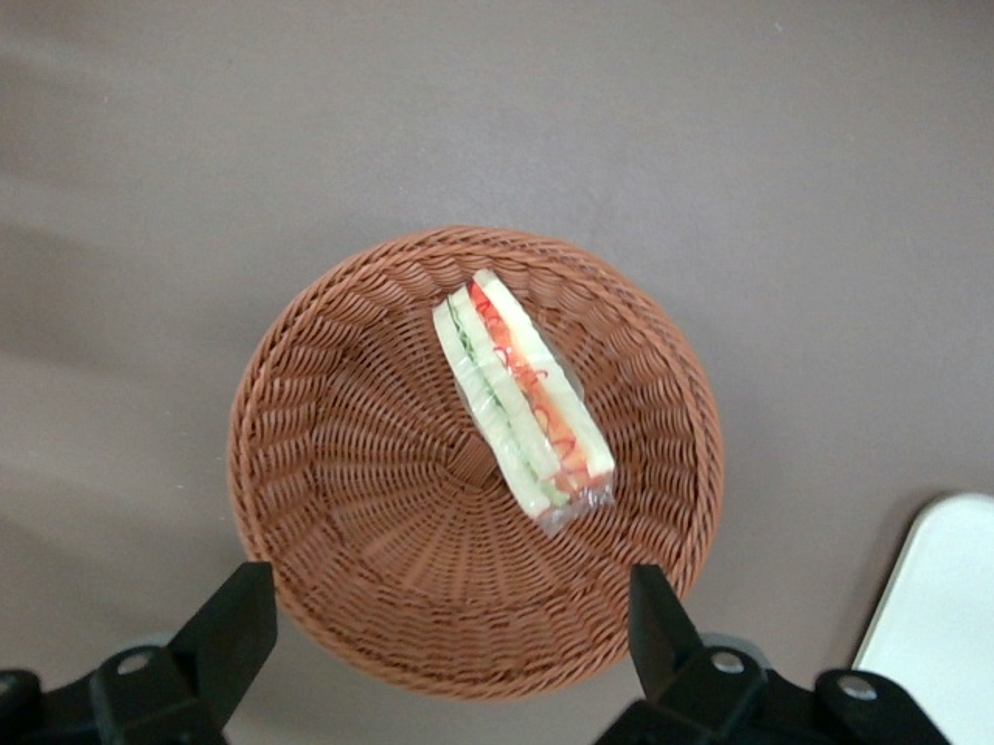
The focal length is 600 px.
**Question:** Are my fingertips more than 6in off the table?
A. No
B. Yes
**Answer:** B. Yes

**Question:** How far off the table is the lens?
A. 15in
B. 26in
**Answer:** A. 15in

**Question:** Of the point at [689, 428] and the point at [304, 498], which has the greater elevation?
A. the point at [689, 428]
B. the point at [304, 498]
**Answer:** A. the point at [689, 428]

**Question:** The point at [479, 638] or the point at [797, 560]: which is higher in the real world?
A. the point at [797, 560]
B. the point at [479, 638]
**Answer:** B. the point at [479, 638]

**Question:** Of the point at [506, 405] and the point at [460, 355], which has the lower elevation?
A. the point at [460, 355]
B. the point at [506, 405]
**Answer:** A. the point at [460, 355]

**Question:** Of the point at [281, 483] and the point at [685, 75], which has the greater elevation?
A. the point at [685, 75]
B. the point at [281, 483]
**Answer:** B. the point at [281, 483]

